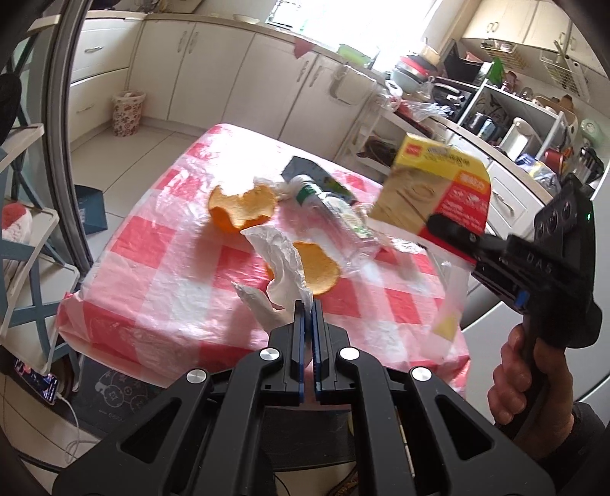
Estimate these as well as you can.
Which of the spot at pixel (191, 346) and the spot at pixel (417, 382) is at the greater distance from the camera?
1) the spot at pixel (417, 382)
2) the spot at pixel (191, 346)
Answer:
2) the spot at pixel (191, 346)
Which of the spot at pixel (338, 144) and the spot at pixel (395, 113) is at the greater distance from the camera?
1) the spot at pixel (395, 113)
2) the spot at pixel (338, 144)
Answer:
2) the spot at pixel (338, 144)
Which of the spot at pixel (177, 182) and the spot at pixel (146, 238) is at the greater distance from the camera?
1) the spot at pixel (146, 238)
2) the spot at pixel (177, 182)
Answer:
2) the spot at pixel (177, 182)
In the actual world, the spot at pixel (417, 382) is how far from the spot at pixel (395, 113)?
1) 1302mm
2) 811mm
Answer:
1) 1302mm
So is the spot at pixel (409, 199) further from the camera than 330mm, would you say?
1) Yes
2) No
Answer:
2) No
